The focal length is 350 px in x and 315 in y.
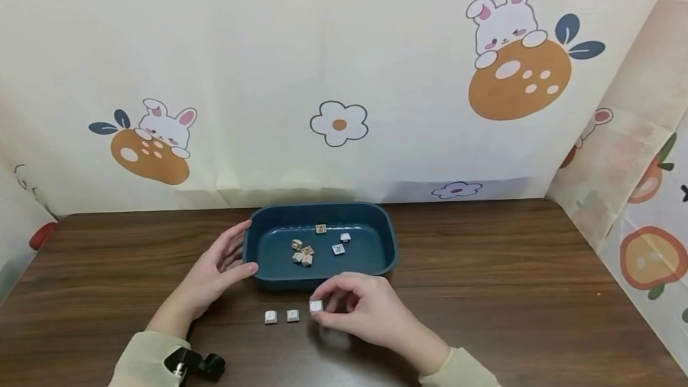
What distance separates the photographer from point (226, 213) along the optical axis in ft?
2.273

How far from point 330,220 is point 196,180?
0.830 ft

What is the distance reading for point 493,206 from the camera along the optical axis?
746 millimetres

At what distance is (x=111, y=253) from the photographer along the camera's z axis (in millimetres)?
610

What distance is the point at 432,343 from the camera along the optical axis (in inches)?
16.92

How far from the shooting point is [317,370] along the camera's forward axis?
1.620 feet

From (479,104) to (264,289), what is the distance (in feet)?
1.516

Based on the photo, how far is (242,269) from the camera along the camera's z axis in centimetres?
51.2

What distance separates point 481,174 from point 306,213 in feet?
1.057

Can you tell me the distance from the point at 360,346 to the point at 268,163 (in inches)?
13.53

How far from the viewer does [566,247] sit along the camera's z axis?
2.200 ft

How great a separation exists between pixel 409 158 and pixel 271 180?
0.797ft

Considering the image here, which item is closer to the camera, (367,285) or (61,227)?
(367,285)

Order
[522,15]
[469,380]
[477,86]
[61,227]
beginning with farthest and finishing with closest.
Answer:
[61,227]
[477,86]
[522,15]
[469,380]

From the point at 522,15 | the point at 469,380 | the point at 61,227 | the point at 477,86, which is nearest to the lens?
the point at 469,380

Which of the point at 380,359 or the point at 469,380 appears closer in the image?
the point at 469,380

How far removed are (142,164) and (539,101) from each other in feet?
2.090

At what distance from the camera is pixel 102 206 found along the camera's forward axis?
25.91 inches

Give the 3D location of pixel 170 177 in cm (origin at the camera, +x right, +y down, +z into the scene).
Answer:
(-30.3, -3.1, 60.1)

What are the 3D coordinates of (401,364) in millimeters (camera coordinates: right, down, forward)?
(79, 263, 505)

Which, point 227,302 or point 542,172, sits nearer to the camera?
point 227,302

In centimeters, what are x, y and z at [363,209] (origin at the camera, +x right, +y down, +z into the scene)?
(3.5, 3.2, 65.4)

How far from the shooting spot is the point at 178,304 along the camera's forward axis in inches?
18.59
